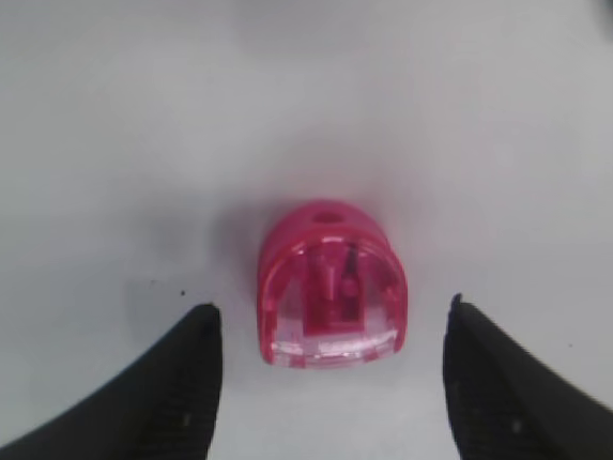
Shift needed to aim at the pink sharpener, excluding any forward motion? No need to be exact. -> Left by 1 millimetre, up by 12 millimetres.
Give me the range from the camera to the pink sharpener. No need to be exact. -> 120 millimetres.
